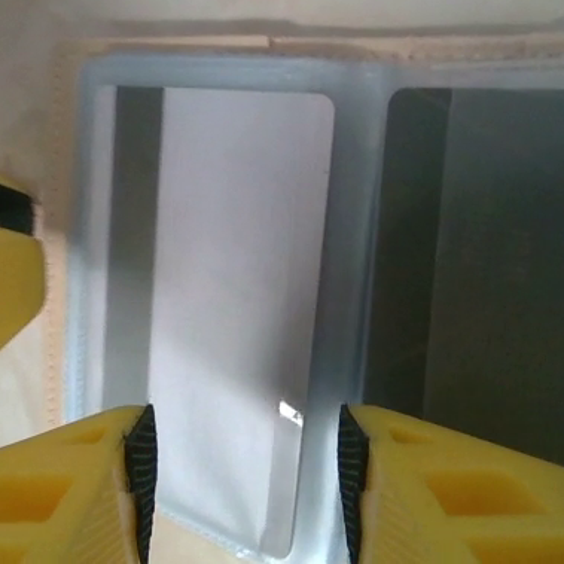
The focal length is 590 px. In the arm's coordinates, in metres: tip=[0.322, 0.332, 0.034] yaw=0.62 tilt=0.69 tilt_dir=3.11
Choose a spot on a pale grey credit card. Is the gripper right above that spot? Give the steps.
Pale grey credit card: at (229, 282)
Going straight down, the gripper lands at: (307, 394)
Error right in the image ≈ -0.018 m
Error up in the image ≈ 0.020 m
Image right, in the arm's axes = (cos(yaw), sin(yaw)) = (cos(0.62), sin(0.62)) = (0.814, 0.581)
Image up, in the arm's axes = (-sin(yaw), cos(yaw)) = (-0.581, 0.814)
Move = error right * image right + error up * image up = -0.018 * (0.814, 0.581) + 0.020 * (-0.581, 0.814) = (-0.026, 0.006) m
Goal = tip + move = (0.322, 0.332) + (-0.026, 0.006) = (0.296, 0.338) m
Distance to move = sqrt((-0.026)^2 + 0.006^2) = 0.027 m
Lined up (within 0.02 m)? 0.027 >= 0.02, so no
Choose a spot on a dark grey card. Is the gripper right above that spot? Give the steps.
Dark grey card: at (542, 282)
Going straight down, the gripper lands at: (307, 394)
Error right in the image ≈ 0.039 m
Error up in the image ≈ 0.025 m
Image right, in the arm's axes = (cos(yaw), sin(yaw)) = (cos(0.62), sin(0.62)) = (0.814, 0.581)
Image up, in the arm's axes = (-sin(yaw), cos(yaw)) = (-0.581, 0.814)
Move = error right * image right + error up * image up = 0.039 * (0.814, 0.581) + 0.025 * (-0.581, 0.814) = (0.017, 0.043) m
Goal = tip + move = (0.322, 0.332) + (0.017, 0.043) = (0.339, 0.375) m
Distance to move = sqrt(0.017^2 + 0.043^2) = 0.046 m
Lined up (within 0.02 m)? 0.046 >= 0.02, so no
